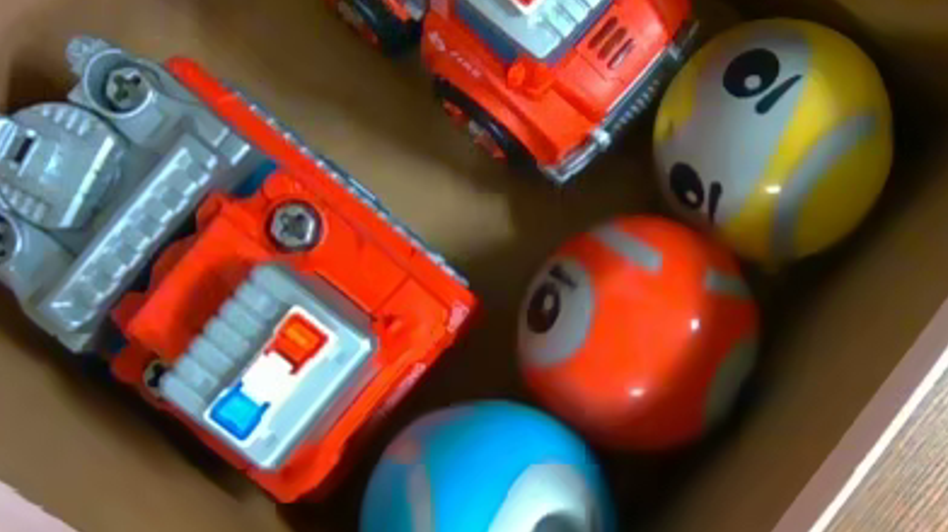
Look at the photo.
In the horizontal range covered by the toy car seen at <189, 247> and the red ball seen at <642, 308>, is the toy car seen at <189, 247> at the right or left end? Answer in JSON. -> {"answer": "left"}
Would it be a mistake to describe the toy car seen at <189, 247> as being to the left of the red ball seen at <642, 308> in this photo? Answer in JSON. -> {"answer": "no"}
